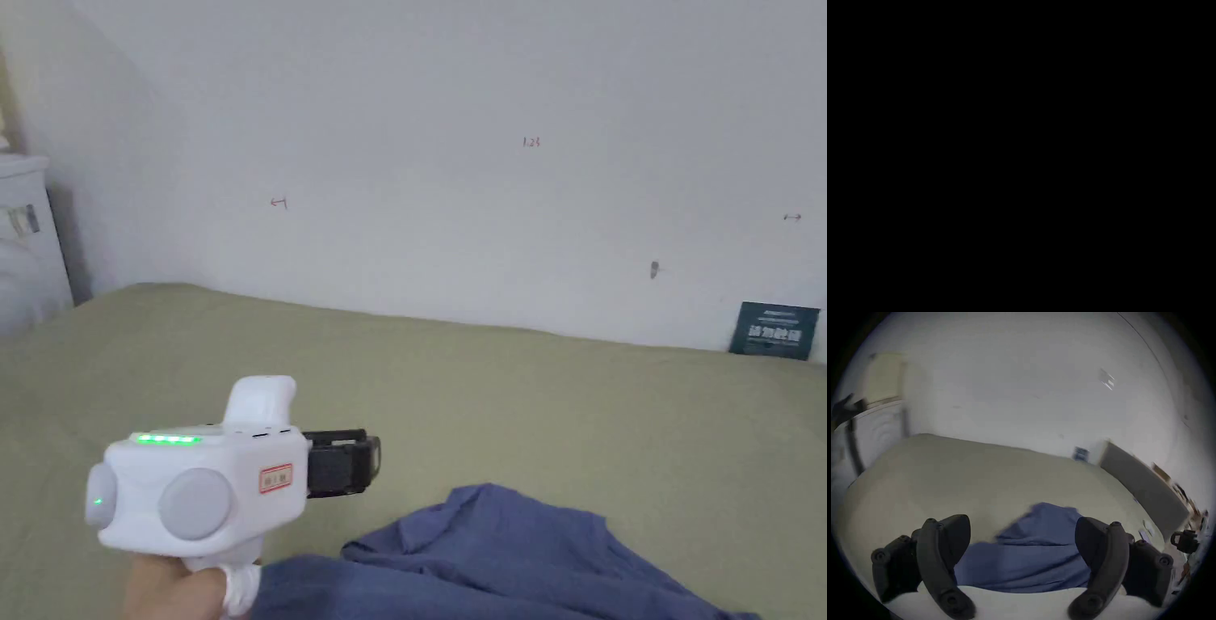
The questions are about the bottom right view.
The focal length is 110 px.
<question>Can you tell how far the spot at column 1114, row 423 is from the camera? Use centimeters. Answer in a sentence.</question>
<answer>The spot at column 1114, row 423 appears at a camera distance of 97.9 cm.</answer>
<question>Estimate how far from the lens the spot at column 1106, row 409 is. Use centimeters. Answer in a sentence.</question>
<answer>Looking through the camera, the spot at column 1106, row 409 is about 89.8 cm away.</answer>
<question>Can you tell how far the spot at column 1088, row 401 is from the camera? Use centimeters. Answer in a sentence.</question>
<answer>The depth of the spot at column 1088, row 401 is 85.7 cm.</answer>
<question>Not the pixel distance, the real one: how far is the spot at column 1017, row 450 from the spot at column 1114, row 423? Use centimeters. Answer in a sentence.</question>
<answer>The direct distance between the spot at column 1017, row 450 and the spot at column 1114, row 423 works out to 114.8 cm.</answer>
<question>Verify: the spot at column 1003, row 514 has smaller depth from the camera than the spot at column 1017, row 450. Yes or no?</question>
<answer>Yes.</answer>
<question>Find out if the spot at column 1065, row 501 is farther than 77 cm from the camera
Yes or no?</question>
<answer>No.</answer>
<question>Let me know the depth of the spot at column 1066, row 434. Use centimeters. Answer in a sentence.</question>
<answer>The distance between the lens and the spot at column 1066, row 434 is 100.9 cm.</answer>
